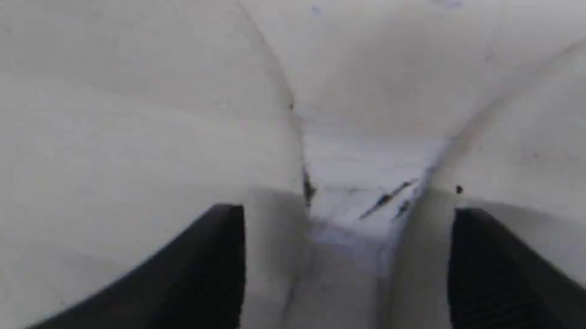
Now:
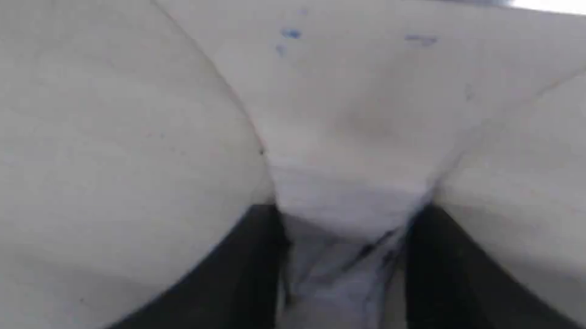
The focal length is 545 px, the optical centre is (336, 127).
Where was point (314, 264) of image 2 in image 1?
on the gripper
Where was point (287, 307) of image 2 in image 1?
on the gripper
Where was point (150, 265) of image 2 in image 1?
hidden
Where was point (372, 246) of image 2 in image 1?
on the gripper
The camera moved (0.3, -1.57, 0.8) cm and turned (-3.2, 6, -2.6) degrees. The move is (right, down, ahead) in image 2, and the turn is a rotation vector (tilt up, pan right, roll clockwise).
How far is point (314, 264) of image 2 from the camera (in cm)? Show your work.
In image 1: it moves with the camera, so can't triangulate
Estimated depth ≈ 8.9 cm
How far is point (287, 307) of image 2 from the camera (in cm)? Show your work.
In image 1: it moves with the camera, so can't triangulate
Estimated depth ≈ 7.6 cm
